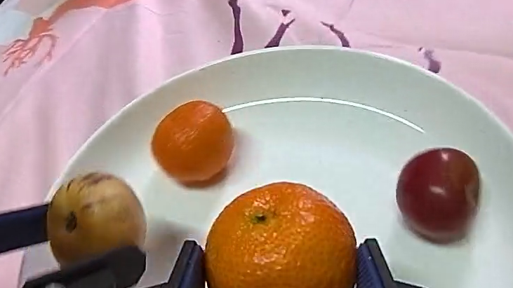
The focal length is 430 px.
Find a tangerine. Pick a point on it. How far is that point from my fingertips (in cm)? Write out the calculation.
Where the fingertips would meet: pixel (287, 261), depth ≈ 12.9 cm
Tangerine: pixel (192, 141), depth ≈ 21.6 cm
Ahead = object depth - fingertip depth = 21.6 - 12.9 = 8.7 cm
Right of the fingertips ≈ -4.8 cm
Down from the fingertips ≈ -3.7 cm
Straight-line distance = sqrt(ahead^2 + right^2 + down^2) = sqrt(8.7^2 + (-4.8)^2 + (-3.7)^2) = 10.6 cm
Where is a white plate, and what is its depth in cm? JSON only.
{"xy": [500, 141], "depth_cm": 19.0}
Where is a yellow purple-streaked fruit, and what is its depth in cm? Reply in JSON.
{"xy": [93, 216], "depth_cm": 15.5}
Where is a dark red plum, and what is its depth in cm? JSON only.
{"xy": [437, 195], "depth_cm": 17.3}
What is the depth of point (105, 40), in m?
0.361
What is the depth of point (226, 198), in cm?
22.7
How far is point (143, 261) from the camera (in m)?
0.156
